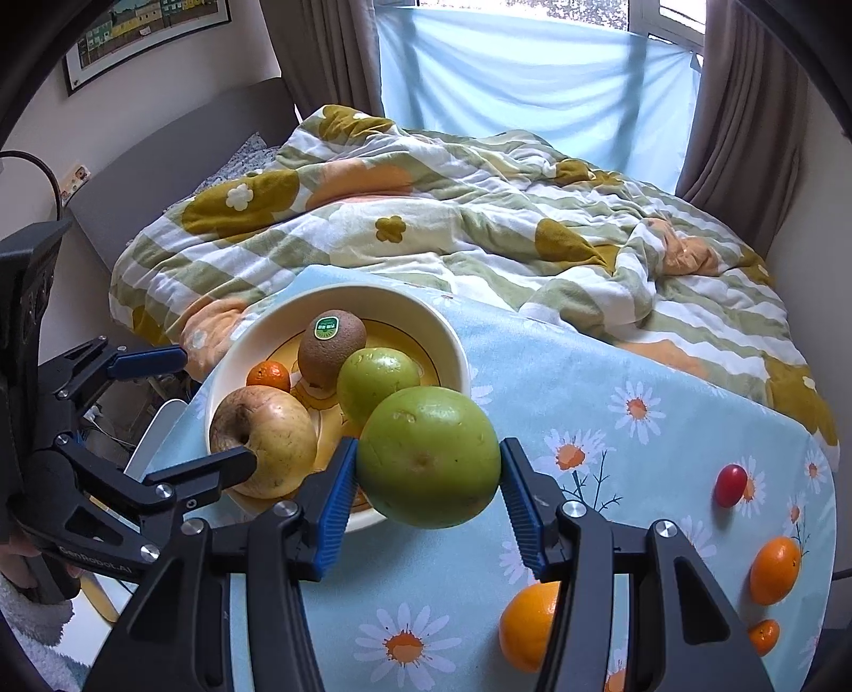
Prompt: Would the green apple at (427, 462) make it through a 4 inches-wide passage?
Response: yes

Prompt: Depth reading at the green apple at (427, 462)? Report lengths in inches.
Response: roughly 3.6 inches

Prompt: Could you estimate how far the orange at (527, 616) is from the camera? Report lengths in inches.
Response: roughly 4.8 inches

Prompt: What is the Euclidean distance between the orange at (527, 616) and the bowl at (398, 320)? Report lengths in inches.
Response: roughly 9.1 inches

